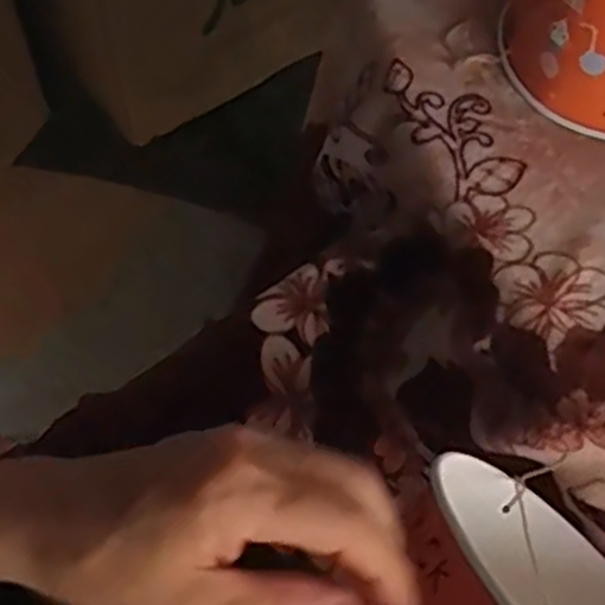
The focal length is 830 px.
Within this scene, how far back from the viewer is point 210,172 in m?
1.588

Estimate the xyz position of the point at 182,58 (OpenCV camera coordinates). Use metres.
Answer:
(-0.212, -0.432, 1.473)

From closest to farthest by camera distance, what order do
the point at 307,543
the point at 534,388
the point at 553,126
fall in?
the point at 307,543, the point at 534,388, the point at 553,126

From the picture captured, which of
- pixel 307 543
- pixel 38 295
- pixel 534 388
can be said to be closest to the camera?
pixel 307 543

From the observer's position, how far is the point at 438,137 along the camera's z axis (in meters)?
0.505

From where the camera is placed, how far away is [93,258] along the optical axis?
4.928 ft

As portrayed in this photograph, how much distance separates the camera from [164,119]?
1.537 metres

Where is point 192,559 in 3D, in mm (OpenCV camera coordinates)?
(-34, 81, 274)

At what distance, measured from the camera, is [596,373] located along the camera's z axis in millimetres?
418

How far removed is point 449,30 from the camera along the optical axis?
1.827ft

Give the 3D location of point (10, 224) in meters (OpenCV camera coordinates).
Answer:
(-0.481, -0.131, 1.417)

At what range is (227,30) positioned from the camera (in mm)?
1486

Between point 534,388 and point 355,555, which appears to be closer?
point 355,555

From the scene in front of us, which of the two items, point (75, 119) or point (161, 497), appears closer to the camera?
point (161, 497)

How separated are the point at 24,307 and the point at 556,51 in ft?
3.831

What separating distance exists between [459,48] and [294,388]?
0.253m

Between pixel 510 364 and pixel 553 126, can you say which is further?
pixel 553 126

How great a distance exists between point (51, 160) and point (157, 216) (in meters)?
0.210

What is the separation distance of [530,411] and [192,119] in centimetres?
123.0

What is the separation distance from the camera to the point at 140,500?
285mm

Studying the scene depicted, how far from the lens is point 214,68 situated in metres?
1.511

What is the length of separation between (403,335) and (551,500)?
0.143 metres

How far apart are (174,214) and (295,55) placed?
0.388 metres
